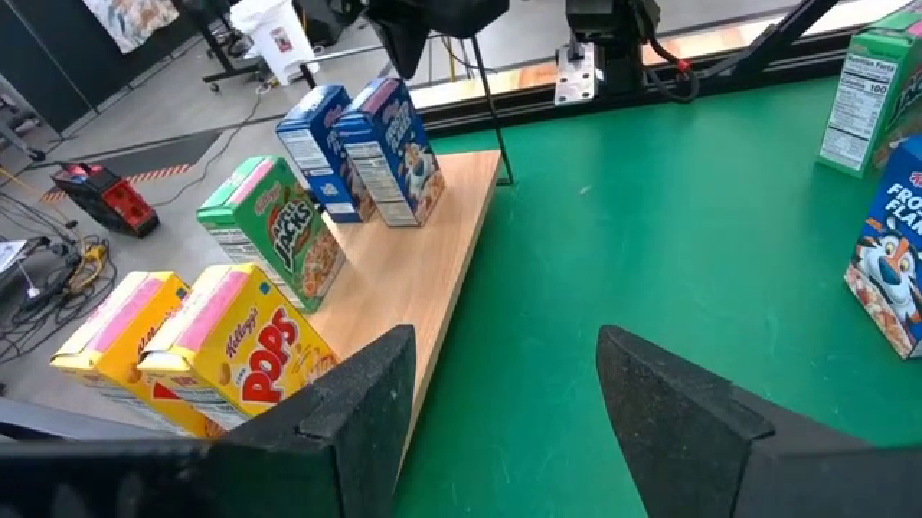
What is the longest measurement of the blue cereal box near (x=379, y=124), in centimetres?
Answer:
It comes to about 13.3 centimetres.
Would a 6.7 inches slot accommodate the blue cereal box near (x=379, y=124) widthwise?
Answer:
Yes
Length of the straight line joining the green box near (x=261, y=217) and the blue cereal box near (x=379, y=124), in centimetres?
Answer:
Somewhere around 12.4 centimetres.
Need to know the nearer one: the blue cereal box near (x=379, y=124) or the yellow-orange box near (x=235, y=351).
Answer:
I'd say the yellow-orange box.
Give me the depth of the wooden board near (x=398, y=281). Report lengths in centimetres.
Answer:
Approximately 41.7 centimetres.
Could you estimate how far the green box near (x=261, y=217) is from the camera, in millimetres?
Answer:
Somewhere near 363 millimetres.
